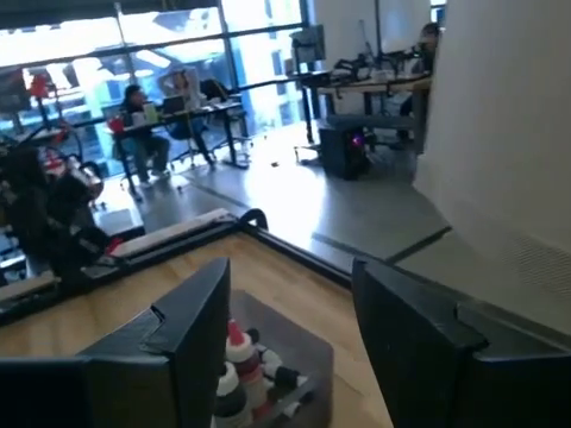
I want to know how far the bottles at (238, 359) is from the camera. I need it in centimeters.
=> Roughly 37.7 centimeters.
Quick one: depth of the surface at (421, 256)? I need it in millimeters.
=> 2452 millimeters, roughly.
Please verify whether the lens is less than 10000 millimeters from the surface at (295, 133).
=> yes
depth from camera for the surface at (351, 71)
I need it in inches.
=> Roughly 168.8 inches.
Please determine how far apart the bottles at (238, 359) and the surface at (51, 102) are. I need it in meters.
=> Just about 4.316 meters.
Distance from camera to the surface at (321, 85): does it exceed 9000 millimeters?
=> no
